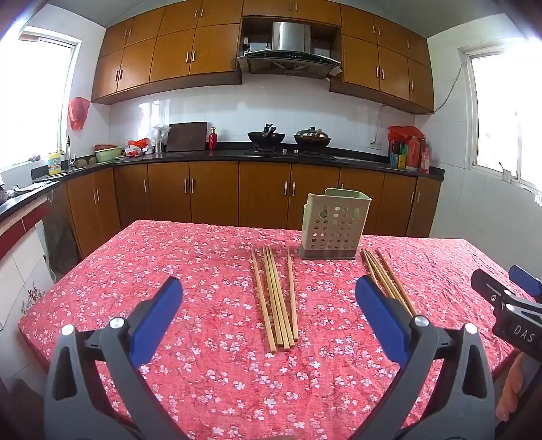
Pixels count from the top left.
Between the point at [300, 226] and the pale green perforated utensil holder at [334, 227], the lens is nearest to the pale green perforated utensil holder at [334, 227].
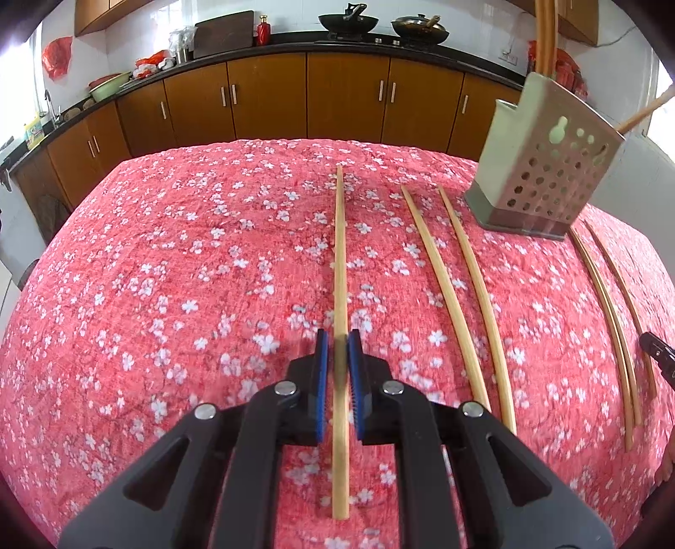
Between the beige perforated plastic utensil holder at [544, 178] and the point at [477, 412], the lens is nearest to the point at [477, 412].
